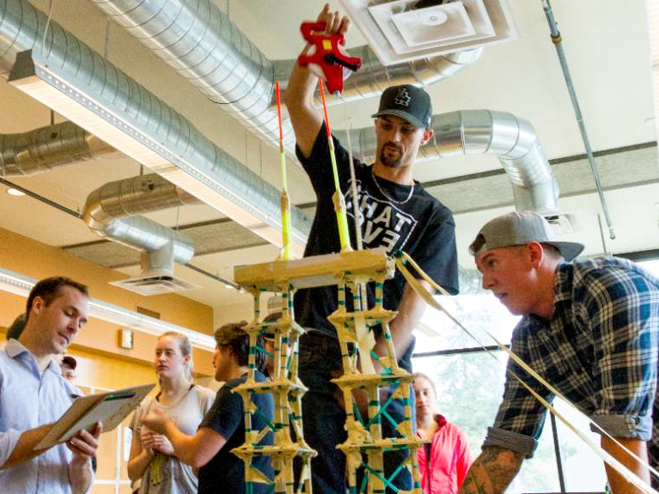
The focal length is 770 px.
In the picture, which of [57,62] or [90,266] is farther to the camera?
[90,266]

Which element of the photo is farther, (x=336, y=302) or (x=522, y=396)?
(x=522, y=396)

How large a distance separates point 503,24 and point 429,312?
19.8 feet

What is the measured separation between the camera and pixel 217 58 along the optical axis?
3.86 m

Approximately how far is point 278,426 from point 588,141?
5928 millimetres

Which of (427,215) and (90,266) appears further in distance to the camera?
(90,266)

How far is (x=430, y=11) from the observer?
3.41m

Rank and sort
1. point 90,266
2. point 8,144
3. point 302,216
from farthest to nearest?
1. point 90,266
2. point 302,216
3. point 8,144

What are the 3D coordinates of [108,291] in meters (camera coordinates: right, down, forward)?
(-2.69, 0.55, 9.26)

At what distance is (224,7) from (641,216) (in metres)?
5.76

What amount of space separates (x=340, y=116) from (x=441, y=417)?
241 cm

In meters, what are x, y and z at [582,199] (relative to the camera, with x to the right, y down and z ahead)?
(2.53, -0.47, 8.00)

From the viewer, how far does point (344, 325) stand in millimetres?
965

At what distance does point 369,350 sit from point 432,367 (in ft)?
32.3

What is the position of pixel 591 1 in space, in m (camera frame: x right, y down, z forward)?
(1.54, -1.45, 4.72)

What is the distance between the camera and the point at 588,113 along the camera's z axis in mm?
6141

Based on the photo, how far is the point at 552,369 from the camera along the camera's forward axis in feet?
6.85

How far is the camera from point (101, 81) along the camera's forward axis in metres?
4.13

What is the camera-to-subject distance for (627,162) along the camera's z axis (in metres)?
7.08

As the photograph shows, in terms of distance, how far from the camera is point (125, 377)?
31.4 feet

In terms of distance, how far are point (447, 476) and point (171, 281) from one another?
3.53 metres

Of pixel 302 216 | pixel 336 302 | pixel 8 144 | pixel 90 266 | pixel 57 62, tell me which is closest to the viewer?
pixel 336 302

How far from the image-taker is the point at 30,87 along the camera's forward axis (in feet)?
11.1
